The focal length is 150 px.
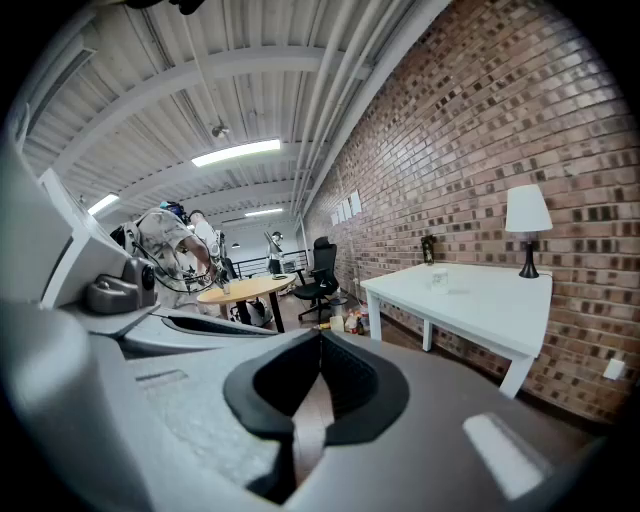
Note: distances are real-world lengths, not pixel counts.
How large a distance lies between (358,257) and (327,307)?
0.89m

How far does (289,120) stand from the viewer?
74.77 inches

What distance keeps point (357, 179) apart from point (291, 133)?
158.3 centimetres

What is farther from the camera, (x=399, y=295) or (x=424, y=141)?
(x=424, y=141)

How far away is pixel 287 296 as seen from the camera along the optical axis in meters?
3.34

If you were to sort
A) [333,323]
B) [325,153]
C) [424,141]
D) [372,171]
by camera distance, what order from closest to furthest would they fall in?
1. [424,141]
2. [372,171]
3. [333,323]
4. [325,153]

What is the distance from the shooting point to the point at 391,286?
0.71m

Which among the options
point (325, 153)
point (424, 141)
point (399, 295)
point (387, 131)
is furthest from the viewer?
point (325, 153)

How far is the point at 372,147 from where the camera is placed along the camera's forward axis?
1365mm

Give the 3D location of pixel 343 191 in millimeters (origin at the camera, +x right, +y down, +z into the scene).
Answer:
(349, -998, 2256)

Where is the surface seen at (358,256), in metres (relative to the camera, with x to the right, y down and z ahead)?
(0.542, 0.025, 2.157)

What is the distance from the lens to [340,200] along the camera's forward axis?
2.42 m

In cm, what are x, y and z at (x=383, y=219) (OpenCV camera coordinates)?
(64.6, -36.7, 148.0)

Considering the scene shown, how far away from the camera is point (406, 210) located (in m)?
1.15

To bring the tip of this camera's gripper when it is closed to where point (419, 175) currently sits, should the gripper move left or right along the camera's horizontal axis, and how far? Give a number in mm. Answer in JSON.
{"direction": "right", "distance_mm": 744}

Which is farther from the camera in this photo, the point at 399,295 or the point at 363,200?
the point at 363,200

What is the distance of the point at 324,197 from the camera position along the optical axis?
126.04 inches

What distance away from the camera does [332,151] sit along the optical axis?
2.31 metres

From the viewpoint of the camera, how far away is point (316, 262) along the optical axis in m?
2.29

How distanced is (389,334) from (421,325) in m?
0.39

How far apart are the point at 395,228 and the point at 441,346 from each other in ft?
3.65

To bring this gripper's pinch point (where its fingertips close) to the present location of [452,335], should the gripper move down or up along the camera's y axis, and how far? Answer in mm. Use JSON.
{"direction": "down", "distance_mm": 545}

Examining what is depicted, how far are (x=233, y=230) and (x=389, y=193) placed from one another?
4805 millimetres

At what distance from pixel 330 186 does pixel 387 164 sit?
64.45 inches

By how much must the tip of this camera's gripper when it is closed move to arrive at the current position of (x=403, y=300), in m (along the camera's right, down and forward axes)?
(0.330, 0.127, 0.431)

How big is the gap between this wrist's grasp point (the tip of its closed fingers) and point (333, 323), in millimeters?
1753

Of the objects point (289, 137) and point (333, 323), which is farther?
point (289, 137)
